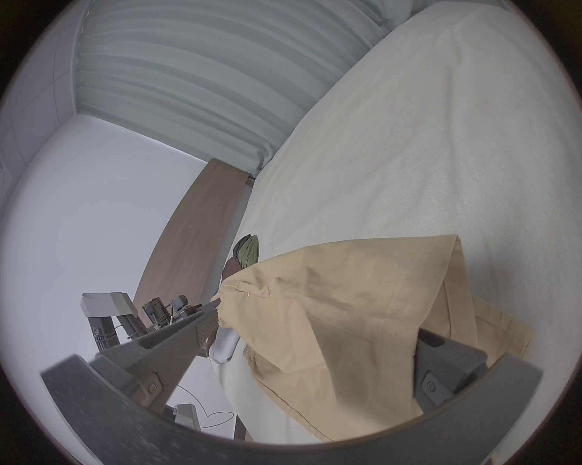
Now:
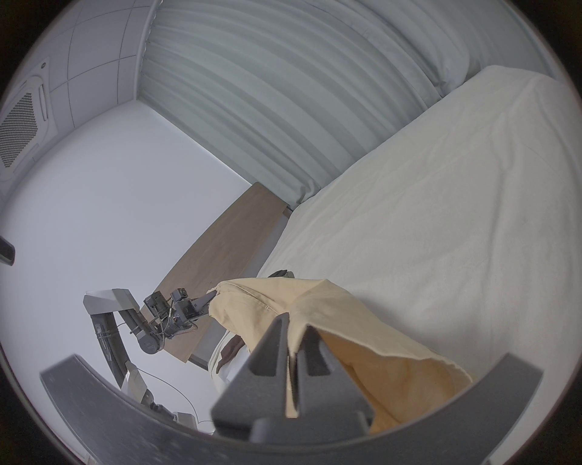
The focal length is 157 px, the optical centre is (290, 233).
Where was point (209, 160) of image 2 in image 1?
[160, 149]
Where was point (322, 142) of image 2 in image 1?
[269, 100]
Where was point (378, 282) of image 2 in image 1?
[327, 213]
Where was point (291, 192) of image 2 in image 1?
[249, 160]
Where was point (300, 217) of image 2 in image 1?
[261, 181]
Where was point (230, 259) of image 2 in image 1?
[201, 242]
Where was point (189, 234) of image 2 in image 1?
[155, 228]
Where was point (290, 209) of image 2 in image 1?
[252, 177]
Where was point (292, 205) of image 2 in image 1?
[253, 173]
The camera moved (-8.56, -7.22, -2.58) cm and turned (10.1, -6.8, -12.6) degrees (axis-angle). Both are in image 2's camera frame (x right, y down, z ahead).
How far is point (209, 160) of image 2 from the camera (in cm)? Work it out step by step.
Match in image 1: (160, 149)
Lens distortion: too large to triangulate
Depth ≈ 137.2 cm
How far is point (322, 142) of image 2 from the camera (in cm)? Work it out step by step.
Match in image 1: (269, 100)
Lens distortion: too large to triangulate
Depth ≈ 102.4 cm
